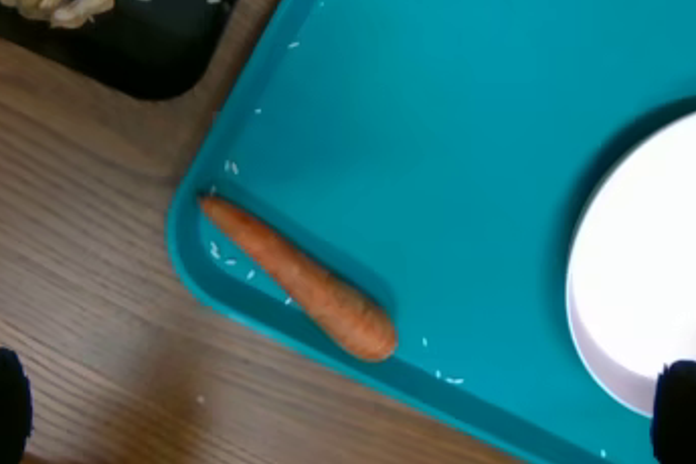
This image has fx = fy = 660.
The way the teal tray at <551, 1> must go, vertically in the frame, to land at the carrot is down.
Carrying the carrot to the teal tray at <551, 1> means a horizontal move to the right in the frame.
